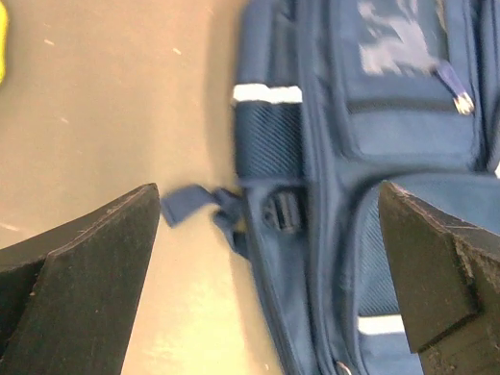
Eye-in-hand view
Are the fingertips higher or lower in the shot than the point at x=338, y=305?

In the shot, the fingertips appear higher than the point at x=338, y=305.

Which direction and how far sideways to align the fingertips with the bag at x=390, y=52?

It comes to 3.6 in to the right.

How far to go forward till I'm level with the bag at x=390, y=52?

About 5.9 in, forward only.

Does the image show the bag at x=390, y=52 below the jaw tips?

No.

